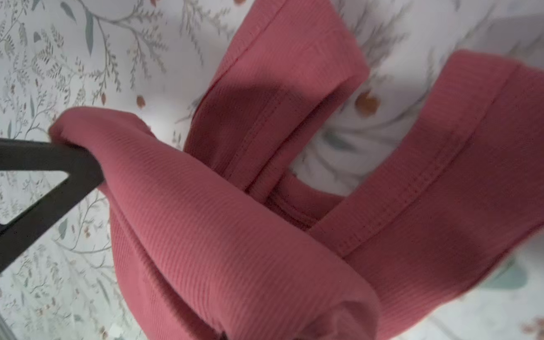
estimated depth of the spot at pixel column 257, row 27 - 14 cm
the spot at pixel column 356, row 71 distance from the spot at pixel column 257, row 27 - 5 cm
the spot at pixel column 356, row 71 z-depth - 12 cm
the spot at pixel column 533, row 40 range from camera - 11 cm
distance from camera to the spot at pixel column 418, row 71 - 13 cm
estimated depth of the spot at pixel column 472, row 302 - 12 cm
